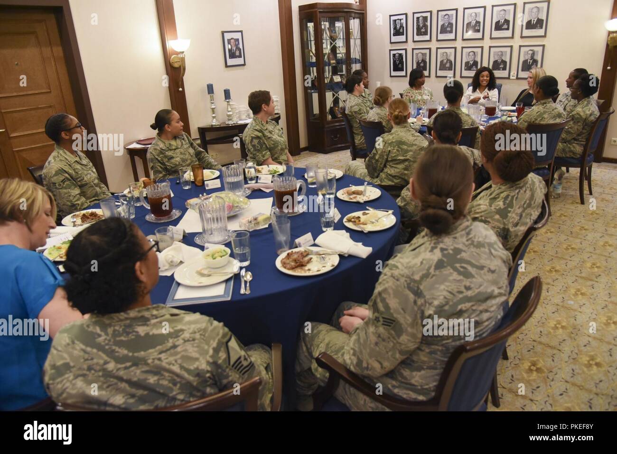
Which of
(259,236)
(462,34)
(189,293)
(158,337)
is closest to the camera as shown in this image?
(158,337)

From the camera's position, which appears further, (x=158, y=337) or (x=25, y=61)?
(x=25, y=61)

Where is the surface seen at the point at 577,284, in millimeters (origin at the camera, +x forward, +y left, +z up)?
(2982, -1919, -413)

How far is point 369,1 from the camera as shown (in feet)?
23.7

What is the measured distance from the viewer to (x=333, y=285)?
1.79 metres

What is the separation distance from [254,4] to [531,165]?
17.2 ft

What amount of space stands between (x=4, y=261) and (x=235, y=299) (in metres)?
0.77

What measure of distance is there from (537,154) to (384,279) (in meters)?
3.33

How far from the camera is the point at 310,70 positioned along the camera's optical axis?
6.73 m

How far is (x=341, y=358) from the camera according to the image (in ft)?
4.97

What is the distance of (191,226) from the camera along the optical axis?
222 centimetres

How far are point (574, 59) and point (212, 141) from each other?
16.0 ft

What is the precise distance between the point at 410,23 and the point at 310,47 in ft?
5.72

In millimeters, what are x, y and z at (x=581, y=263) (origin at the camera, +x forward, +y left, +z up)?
(3260, -2130, -281)

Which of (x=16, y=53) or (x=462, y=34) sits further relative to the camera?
(x=462, y=34)

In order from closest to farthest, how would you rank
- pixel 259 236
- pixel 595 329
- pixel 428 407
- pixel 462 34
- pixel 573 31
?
pixel 428 407
pixel 259 236
pixel 595 329
pixel 573 31
pixel 462 34

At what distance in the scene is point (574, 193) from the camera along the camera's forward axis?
4629mm

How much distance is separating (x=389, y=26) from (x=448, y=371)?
23.6ft

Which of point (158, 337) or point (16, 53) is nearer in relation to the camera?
point (158, 337)

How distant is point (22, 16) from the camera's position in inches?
163

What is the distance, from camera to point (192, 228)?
220 centimetres

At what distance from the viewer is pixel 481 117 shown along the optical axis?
15.4 feet

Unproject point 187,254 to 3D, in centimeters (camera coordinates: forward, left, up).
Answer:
(189, 55, -13)
